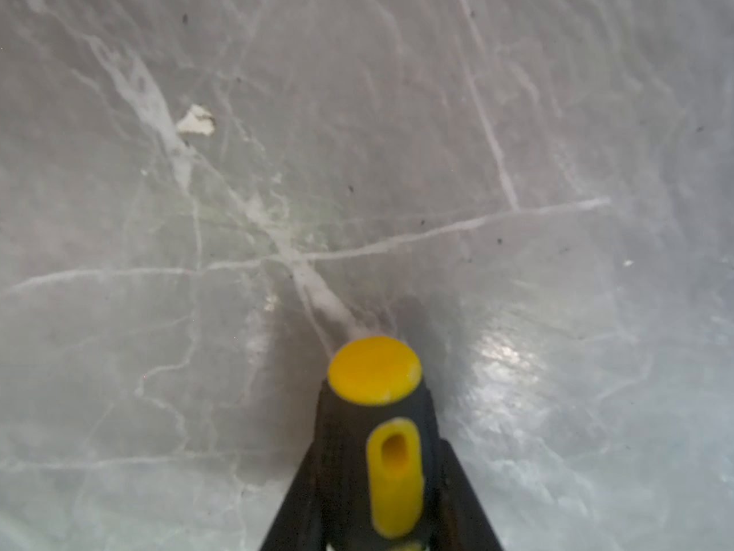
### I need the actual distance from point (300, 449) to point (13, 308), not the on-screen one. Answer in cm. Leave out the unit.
7.5

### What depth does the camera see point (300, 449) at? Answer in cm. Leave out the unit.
10.4

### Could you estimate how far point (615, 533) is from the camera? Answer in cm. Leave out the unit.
10.9

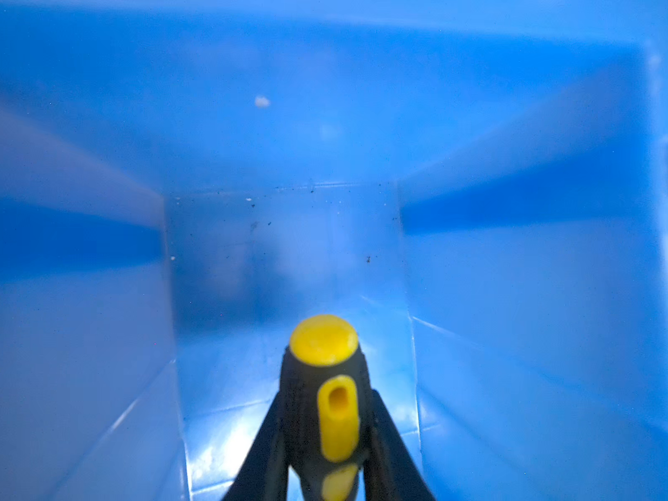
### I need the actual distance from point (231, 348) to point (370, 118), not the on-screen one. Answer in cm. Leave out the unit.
12.1

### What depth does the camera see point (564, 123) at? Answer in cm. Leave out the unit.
7.4

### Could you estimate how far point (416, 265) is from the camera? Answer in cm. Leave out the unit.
15.7

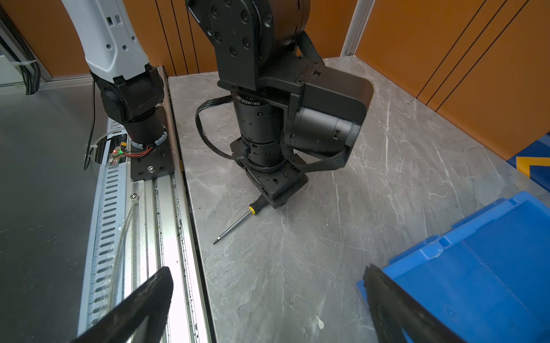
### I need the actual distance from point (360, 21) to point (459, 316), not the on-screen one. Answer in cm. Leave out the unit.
87.7

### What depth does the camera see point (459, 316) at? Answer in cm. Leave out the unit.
25.1

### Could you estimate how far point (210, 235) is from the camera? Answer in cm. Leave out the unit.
28.9

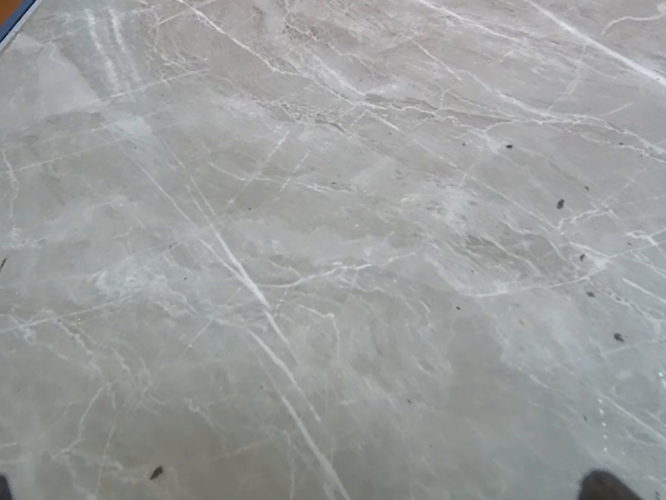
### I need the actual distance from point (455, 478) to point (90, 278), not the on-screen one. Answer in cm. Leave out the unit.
14.5

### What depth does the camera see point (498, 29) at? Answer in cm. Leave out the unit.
29.4

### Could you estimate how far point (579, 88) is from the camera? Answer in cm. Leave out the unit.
26.4

